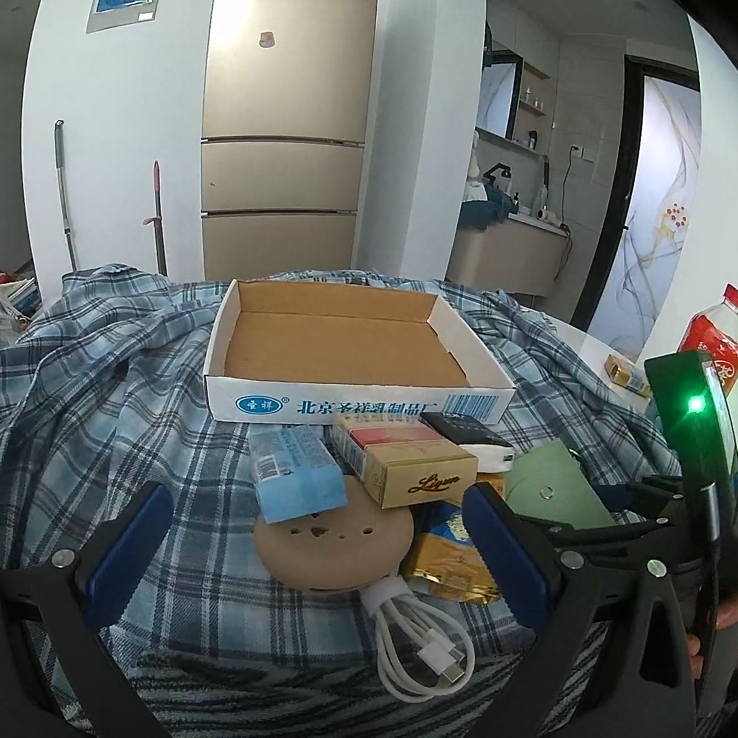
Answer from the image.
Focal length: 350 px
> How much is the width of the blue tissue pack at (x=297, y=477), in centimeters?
4.1 cm
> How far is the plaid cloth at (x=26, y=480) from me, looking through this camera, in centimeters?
15.7 cm
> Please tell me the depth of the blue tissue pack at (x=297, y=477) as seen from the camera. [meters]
0.160 m
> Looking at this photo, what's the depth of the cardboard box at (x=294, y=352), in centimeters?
33.2 cm
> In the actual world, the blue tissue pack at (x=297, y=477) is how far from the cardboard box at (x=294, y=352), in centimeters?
18.8 cm
